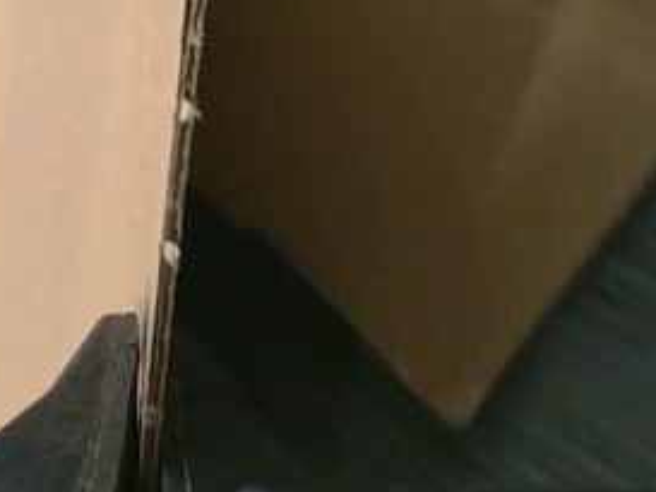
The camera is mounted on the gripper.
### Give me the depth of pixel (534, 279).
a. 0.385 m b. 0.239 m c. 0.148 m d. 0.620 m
c. 0.148 m

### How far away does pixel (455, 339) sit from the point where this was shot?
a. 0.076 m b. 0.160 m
b. 0.160 m

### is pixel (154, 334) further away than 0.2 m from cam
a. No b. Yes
a. No

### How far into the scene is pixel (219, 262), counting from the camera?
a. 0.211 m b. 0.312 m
a. 0.211 m

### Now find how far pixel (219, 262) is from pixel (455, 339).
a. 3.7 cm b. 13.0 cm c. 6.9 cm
c. 6.9 cm

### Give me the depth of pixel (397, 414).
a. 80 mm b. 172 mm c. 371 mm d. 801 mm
b. 172 mm

